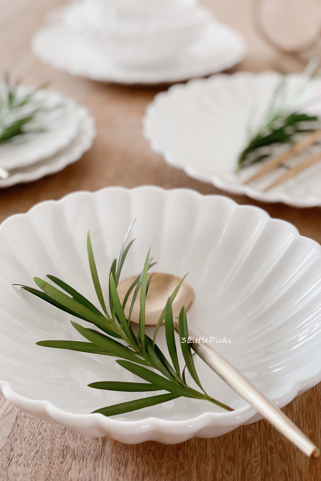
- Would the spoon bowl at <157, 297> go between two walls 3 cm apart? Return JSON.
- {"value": false}
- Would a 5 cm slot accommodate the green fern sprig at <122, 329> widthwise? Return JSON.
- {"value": false}
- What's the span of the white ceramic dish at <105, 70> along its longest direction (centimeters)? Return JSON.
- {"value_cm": 25.5}
